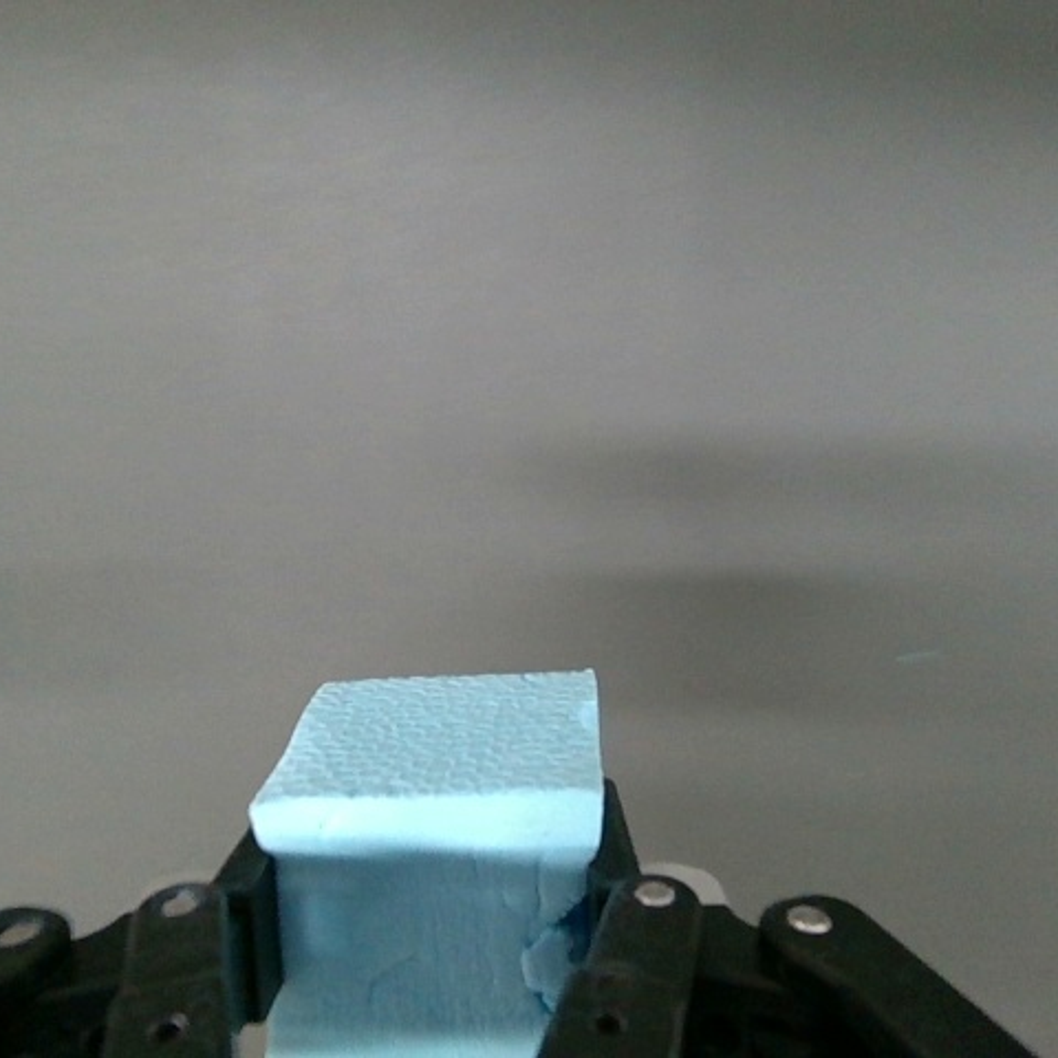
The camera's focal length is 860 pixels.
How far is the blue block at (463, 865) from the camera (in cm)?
13.4
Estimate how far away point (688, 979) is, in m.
0.094
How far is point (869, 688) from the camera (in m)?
0.452
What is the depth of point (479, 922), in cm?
12.8
